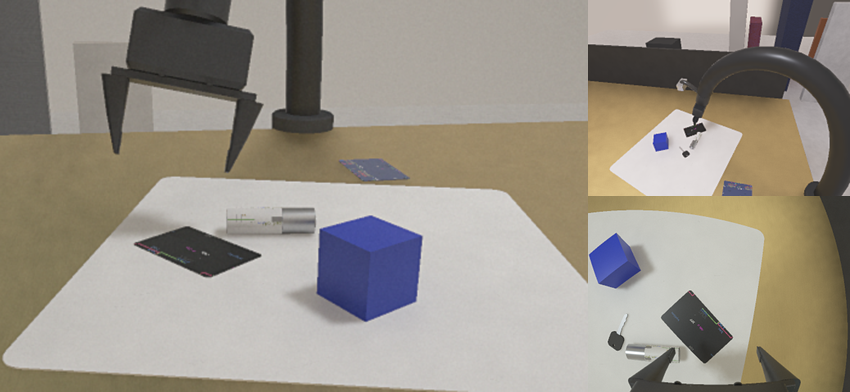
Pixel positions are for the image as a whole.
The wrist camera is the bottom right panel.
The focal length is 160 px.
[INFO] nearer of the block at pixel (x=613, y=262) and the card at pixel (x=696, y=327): block
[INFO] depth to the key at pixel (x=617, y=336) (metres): 0.18
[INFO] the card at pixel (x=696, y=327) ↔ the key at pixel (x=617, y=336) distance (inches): 4
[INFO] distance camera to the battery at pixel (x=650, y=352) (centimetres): 17
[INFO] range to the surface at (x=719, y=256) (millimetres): 212
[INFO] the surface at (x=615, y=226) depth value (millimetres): 197
